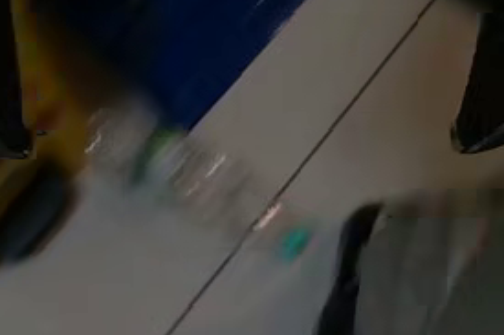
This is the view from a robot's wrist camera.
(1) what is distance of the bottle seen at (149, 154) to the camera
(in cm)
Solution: ~62.6 cm
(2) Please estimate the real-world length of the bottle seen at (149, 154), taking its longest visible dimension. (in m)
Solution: ~0.217 m
